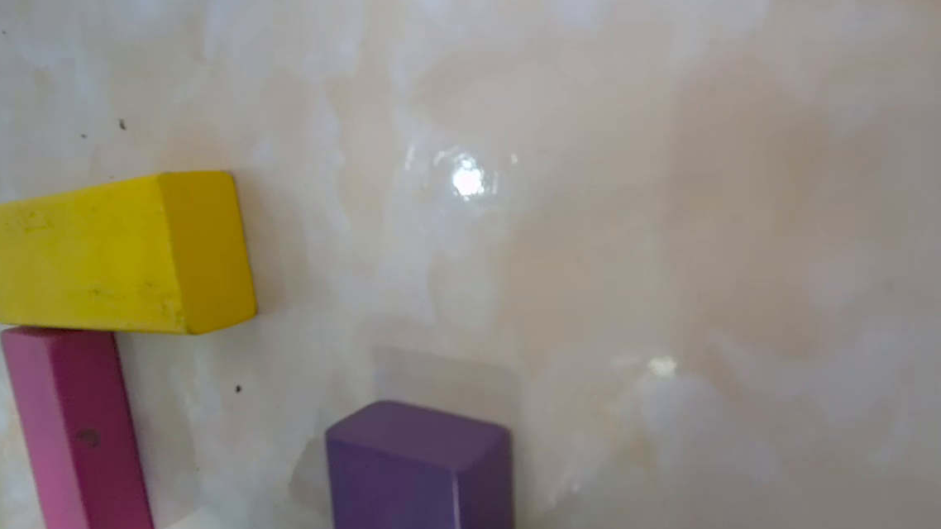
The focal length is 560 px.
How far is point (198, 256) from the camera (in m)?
0.111
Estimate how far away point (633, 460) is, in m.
0.089
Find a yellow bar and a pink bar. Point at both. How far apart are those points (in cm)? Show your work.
Yellow bar: at (126, 255), depth ~ 11.5 cm
Pink bar: at (64, 369), depth ~ 14.2 cm
Gap across the image ~ 4.4 cm
Depth gap = 14.2 - 11.5 = 2.7 cm
Total distance = sqrt(gap across the image**2 + depth gap**2) = sqrt(4.4**2 + 2.7**2) = 5.2 cm
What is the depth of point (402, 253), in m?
0.103
